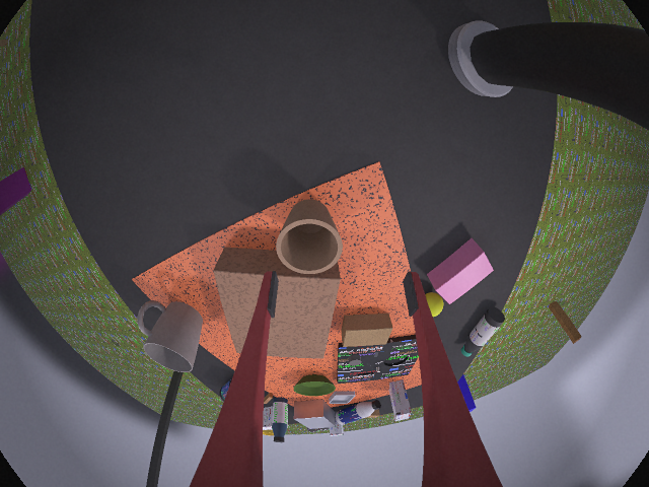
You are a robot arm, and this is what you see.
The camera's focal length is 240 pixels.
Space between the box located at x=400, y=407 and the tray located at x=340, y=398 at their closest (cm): 9.8
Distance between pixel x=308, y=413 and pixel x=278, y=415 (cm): 8.9
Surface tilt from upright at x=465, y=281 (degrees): 90
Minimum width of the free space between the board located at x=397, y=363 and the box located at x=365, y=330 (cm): 3.2
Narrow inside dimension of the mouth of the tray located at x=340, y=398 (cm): 5.3
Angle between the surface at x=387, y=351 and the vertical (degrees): 86
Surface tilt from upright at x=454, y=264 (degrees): 0
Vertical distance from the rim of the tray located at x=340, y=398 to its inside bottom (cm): 1.0
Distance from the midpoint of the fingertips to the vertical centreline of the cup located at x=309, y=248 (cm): 5.2
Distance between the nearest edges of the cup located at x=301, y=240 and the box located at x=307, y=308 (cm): 1.9
